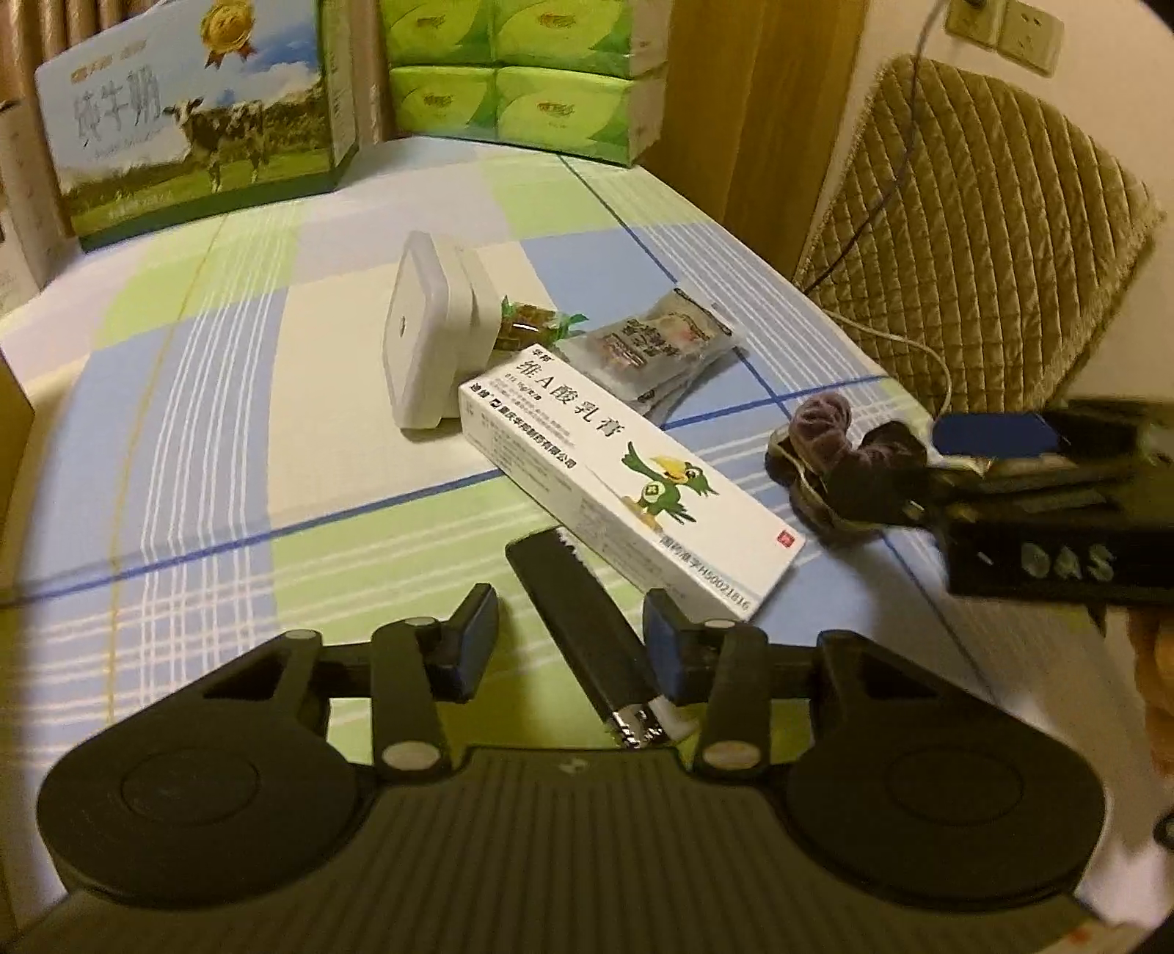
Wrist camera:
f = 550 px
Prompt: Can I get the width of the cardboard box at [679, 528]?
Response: 4.5 cm.

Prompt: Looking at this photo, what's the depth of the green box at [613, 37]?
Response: 33.3 cm.

